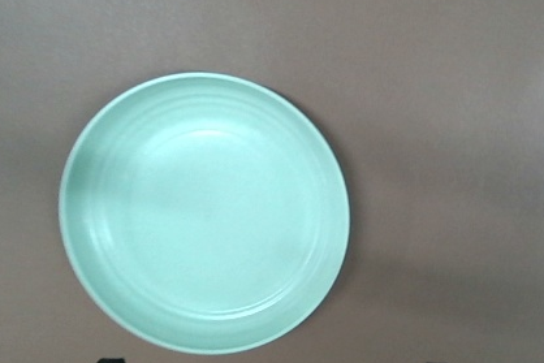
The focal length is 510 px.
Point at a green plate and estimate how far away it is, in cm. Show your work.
Location: (206, 204)
Edge pixels: (60, 213), (348, 213)
Apparent span = 348 - 60 = 288 px
True span ~ 19.9 cm
Distance from the camera = focal length * true span / apparent span = 510 * 19.9 / 288 = 35.2 cm
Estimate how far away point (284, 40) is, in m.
0.35
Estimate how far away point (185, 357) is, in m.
0.40
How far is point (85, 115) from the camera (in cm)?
36.0
